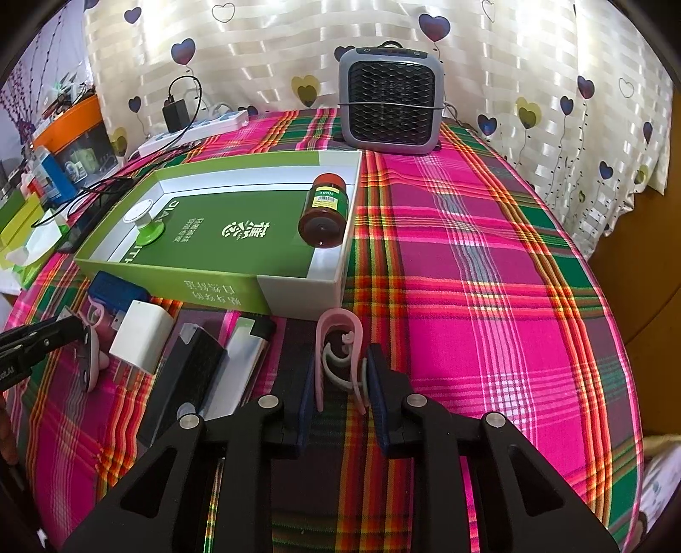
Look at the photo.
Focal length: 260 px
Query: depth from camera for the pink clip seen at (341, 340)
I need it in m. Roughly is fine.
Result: roughly 0.13 metres
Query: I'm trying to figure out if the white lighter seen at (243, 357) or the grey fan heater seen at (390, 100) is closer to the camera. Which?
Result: the white lighter
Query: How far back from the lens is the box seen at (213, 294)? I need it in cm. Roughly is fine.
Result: roughly 14 centimetres
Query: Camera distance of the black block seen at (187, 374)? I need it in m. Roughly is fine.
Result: roughly 0.10 metres
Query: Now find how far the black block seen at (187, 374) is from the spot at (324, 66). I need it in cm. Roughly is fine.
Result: roughly 54 centimetres
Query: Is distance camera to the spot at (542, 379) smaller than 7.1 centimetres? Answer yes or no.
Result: no
